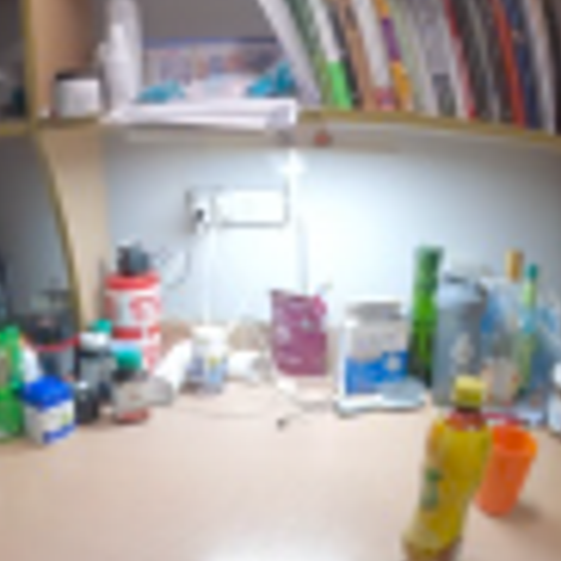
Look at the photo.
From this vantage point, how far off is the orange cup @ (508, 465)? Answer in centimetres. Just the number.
57.6
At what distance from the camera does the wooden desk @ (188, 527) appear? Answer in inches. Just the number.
21.9
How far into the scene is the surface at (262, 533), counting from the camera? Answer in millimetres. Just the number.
555
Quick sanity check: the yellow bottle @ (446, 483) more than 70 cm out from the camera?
nope
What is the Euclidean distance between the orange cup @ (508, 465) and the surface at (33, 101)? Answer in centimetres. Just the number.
80.4
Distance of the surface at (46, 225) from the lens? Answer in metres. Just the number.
1.124
